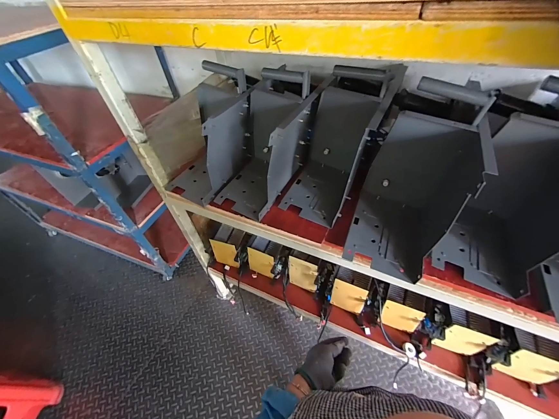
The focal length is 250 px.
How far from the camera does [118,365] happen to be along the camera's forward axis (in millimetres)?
1440

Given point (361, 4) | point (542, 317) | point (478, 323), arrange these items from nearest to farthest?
point (361, 4) < point (542, 317) < point (478, 323)

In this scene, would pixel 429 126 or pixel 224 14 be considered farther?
pixel 429 126

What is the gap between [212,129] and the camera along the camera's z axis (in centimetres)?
64.7

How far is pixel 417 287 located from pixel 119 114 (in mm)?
860

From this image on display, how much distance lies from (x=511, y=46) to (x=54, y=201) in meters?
2.07

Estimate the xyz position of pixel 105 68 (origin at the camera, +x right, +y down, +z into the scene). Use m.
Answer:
(-0.410, -0.334, 0.589)

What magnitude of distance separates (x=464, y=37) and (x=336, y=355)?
23.16 inches

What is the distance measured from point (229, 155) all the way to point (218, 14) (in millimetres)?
440

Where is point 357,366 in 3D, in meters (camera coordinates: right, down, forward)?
(0.421, 0.842, 1.340)

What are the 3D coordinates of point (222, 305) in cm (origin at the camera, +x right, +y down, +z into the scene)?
(-36.1, 61.1, 159.3)

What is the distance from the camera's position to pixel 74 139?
1.18m

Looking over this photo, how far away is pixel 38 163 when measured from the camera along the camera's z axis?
1.08 m

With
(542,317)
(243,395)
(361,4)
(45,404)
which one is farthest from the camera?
(45,404)

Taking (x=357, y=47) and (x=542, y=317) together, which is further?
(x=542, y=317)

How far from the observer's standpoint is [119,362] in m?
1.45

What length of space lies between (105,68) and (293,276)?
0.90 m

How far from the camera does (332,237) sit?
25.79 inches

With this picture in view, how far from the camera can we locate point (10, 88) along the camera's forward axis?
751 millimetres

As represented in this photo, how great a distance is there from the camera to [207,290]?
1.67m

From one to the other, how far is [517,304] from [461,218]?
0.688 feet

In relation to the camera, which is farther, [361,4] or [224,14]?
[224,14]

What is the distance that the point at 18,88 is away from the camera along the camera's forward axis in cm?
76.4
